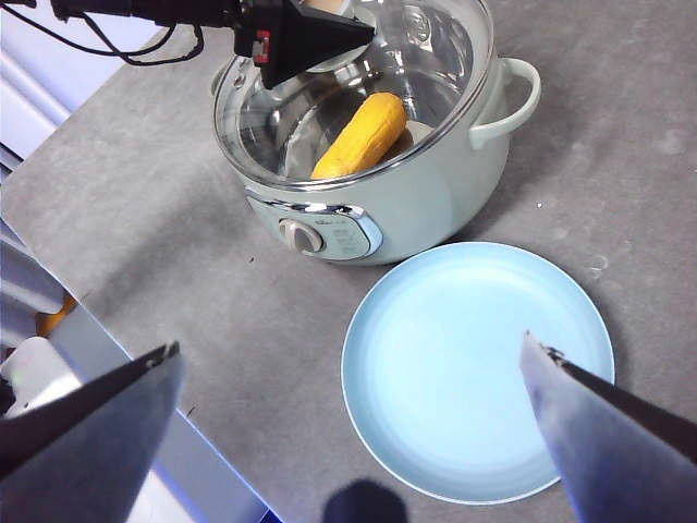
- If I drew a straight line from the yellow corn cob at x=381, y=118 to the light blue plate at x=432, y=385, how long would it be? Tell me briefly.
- Close to 23 cm.
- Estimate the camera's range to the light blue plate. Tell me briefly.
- About 39 cm.
